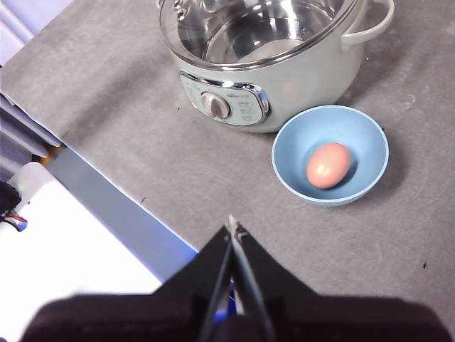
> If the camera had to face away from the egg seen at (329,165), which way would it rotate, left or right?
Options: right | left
left
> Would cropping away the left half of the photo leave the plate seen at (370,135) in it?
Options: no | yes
yes
